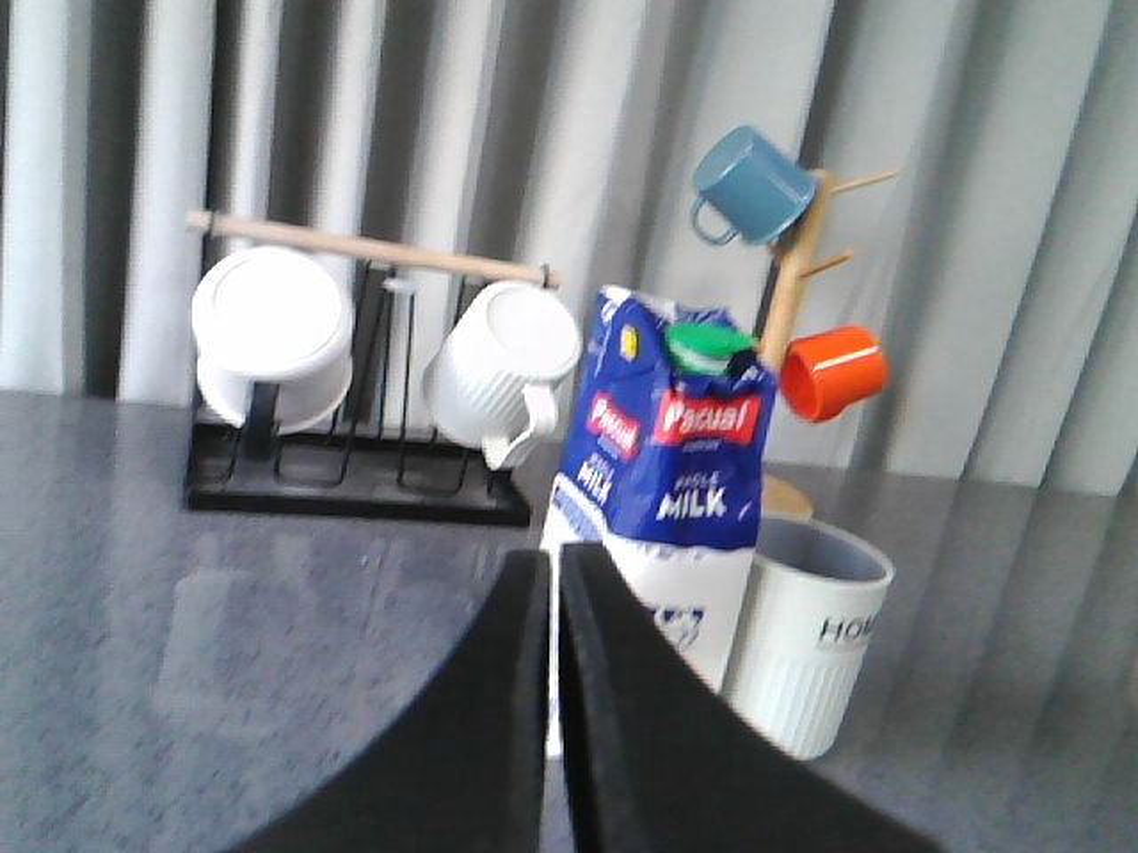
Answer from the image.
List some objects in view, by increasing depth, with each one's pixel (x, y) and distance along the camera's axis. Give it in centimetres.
- blue milk carton: [660, 466], 34.1 cm
- white mug: [817, 592], 38.5 cm
- white mug: [278, 315], 48.7 cm
- white mug: [491, 384], 53.4 cm
- black dish rack: [368, 461], 65.5 cm
- blue mug: [758, 189], 65.7 cm
- wooden mug tree: [795, 262], 71.0 cm
- orange mug: [822, 374], 71.2 cm

